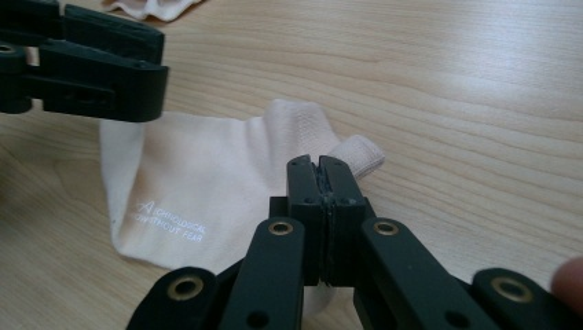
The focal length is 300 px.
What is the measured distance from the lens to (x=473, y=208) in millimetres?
119

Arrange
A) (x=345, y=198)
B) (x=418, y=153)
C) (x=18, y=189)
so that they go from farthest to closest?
(x=18, y=189), (x=418, y=153), (x=345, y=198)

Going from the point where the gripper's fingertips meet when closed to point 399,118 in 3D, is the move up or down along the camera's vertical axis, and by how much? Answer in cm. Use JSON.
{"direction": "up", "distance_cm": 2.9}

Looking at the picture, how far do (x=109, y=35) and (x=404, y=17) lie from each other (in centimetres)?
16.8

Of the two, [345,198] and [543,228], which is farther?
[543,228]

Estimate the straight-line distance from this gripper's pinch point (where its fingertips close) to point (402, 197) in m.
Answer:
0.04

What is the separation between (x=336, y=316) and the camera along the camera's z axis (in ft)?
0.29

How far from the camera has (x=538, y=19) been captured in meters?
0.17

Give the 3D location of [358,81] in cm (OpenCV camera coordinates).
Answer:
(3.7, -4.6, 16.6)

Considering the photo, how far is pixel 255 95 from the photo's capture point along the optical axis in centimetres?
17.3

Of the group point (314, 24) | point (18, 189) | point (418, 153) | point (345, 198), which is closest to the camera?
point (345, 198)

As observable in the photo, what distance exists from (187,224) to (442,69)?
151 millimetres

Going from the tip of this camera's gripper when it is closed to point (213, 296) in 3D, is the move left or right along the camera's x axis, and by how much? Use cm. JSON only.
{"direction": "left", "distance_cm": 2.3}

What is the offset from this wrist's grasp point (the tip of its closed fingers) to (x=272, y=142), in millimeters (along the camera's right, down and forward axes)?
(-17, -16, 20)

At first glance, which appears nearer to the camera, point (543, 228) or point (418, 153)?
point (543, 228)

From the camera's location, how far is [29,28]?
0.398 ft

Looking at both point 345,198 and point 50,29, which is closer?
point 345,198

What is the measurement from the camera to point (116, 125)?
0.17m

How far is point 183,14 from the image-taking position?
23.7cm

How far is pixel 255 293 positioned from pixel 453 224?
0.314 feet

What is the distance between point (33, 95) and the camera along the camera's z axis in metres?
0.10

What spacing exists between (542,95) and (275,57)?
0.14 metres

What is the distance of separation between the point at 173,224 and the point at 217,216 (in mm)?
21

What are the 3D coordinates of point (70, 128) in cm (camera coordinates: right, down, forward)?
(-13.6, -2.2, 18.3)

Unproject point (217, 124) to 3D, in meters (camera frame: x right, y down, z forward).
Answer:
(-0.040, -0.022, 0.163)

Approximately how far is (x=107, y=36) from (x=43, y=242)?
4.02 inches

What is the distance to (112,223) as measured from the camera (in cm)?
13.8
